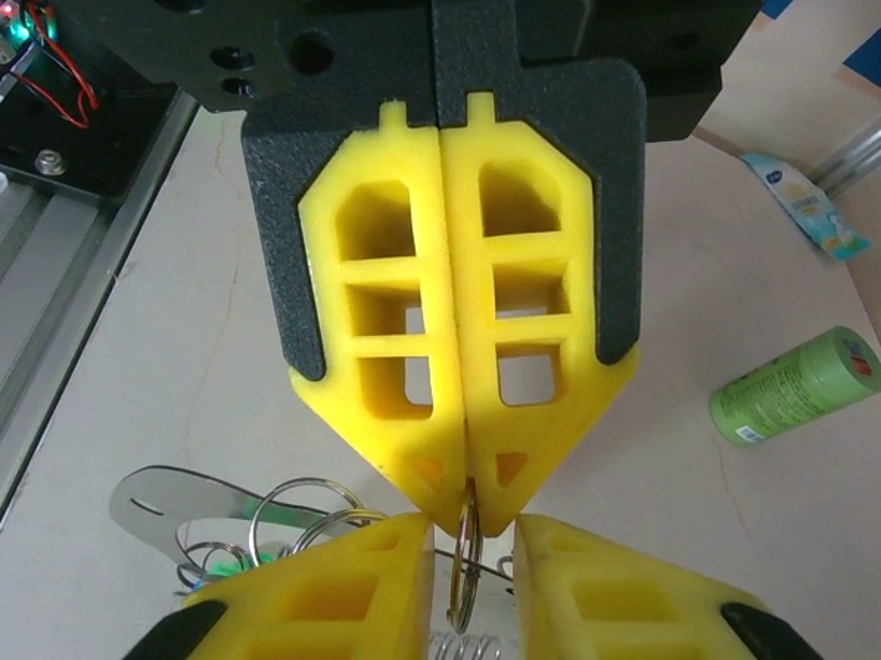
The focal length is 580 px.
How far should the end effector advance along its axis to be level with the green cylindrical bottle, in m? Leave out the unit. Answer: 0.262
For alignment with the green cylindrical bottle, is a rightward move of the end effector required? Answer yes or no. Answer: Yes
